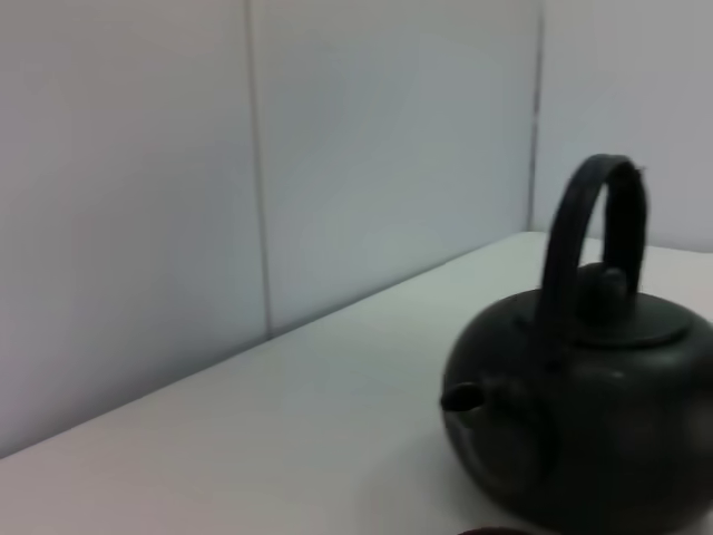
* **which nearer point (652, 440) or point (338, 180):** point (652, 440)
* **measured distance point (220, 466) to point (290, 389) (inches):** 3.5
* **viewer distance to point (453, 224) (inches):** 27.2
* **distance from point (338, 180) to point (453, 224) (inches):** 7.3
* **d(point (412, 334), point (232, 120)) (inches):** 8.1
